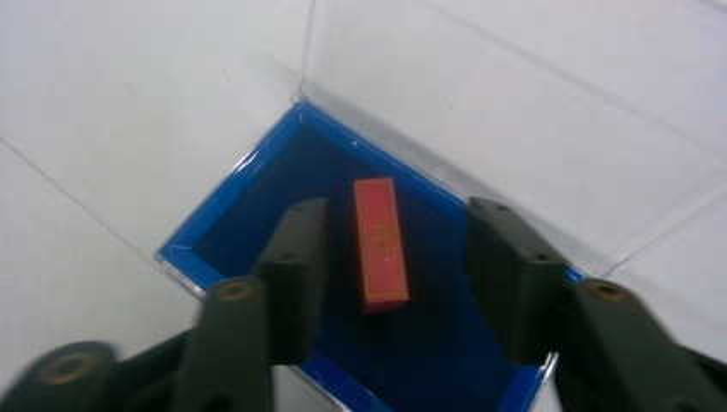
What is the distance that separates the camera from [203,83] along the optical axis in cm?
18.0

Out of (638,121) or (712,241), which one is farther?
(638,121)

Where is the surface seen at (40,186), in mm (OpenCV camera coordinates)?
(-139, -8, 159)

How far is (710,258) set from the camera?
0.155m

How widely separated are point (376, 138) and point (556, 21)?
0.122m

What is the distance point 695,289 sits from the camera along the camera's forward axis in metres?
0.150

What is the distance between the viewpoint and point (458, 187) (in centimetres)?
16.3

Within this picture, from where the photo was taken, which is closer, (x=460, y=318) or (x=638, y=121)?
(x=460, y=318)

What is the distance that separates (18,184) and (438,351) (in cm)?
18.6

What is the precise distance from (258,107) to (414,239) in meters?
0.097

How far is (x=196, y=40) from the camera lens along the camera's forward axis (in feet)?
0.621

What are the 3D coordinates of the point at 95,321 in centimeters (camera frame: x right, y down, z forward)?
(-10.2, 4.4, 14.0)

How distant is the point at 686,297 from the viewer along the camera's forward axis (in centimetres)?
14.9

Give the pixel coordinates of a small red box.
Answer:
(381,246)

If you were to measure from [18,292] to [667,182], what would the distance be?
27.5 centimetres

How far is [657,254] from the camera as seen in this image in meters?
0.154

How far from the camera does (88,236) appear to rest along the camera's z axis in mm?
152

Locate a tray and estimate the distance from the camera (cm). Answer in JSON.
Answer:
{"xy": [249, 194], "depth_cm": 14.4}
